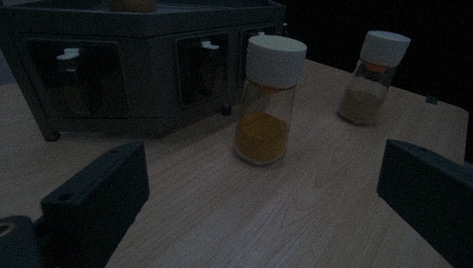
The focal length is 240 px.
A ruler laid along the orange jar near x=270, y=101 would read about 14.7 centimeters.
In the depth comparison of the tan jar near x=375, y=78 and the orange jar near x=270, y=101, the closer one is the orange jar.
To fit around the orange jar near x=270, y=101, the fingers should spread 5.8 centimeters.
